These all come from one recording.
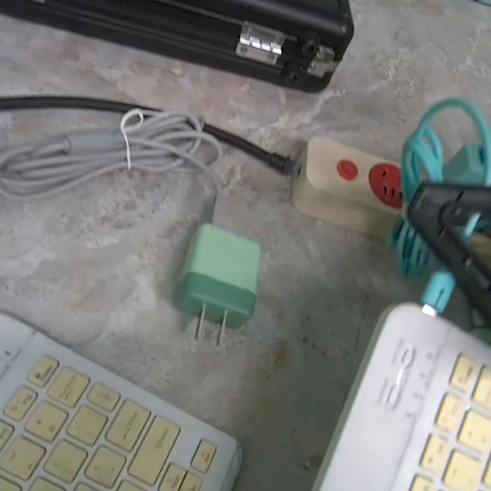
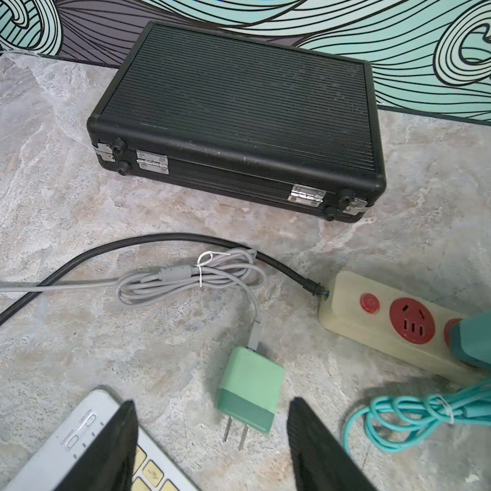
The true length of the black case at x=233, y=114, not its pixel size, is 29.7 cm.
